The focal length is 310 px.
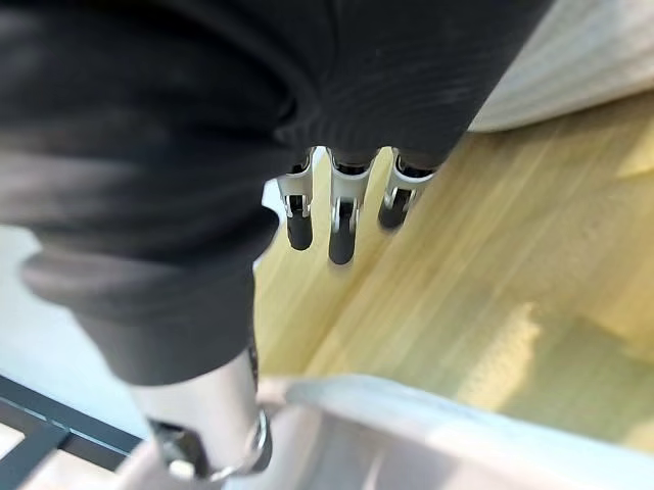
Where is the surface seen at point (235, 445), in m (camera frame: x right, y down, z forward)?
(-0.020, 0.045, 0.072)

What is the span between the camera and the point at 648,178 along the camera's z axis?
3.37 inches

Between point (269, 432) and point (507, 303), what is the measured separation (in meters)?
0.090

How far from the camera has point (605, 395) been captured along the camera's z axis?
75 millimetres

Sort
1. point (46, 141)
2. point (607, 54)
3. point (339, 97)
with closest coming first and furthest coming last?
point (46, 141) < point (339, 97) < point (607, 54)

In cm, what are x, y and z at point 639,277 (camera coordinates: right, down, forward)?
(8.3, 0.6, 7.8)

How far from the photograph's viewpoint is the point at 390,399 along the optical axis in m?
0.125

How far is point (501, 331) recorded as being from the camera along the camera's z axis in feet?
0.352

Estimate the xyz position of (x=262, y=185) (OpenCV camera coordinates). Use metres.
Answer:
(-0.011, -0.013, 0.058)

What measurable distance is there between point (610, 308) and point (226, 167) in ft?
0.337

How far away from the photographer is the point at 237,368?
6.6 cm

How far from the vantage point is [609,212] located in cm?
9.1

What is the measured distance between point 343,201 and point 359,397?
88 mm

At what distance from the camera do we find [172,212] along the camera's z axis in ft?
0.157

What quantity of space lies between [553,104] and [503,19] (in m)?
0.092

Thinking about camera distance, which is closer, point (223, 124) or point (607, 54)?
point (223, 124)

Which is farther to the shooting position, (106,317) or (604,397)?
(604,397)

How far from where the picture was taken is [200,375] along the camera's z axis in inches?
2.37

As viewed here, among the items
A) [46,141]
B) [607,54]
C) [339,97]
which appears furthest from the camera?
[607,54]

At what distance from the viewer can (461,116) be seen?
0.228 feet
